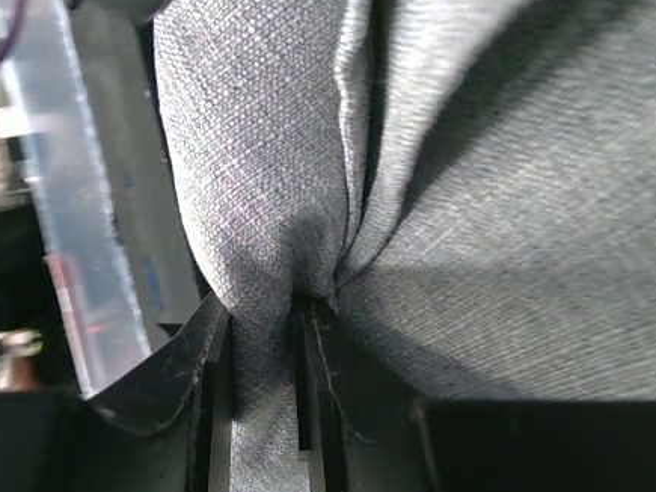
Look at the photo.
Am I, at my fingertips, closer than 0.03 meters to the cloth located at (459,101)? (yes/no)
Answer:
No.
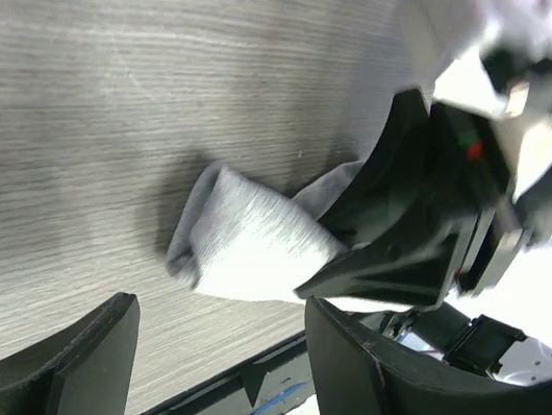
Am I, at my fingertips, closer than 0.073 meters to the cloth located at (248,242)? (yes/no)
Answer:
Yes.
